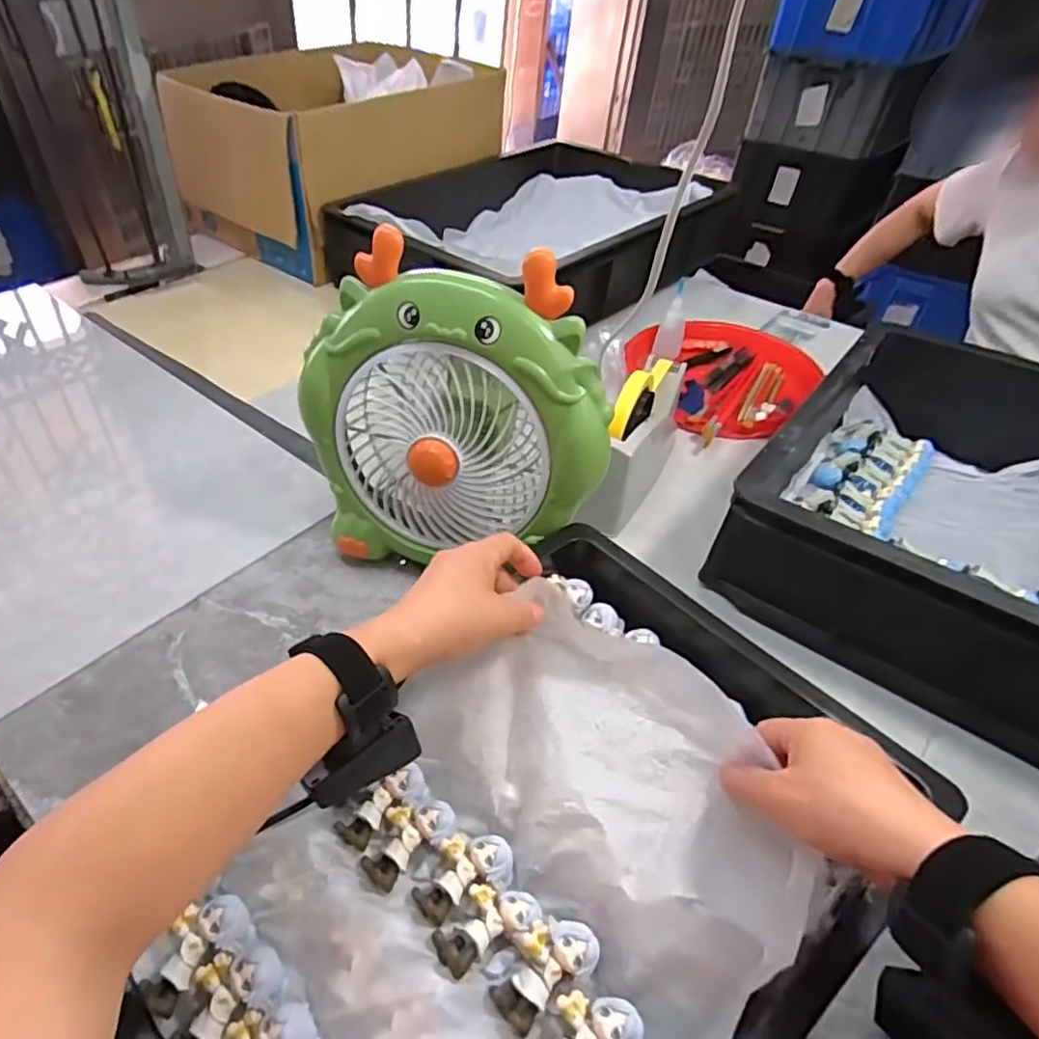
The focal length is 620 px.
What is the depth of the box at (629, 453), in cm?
65.5
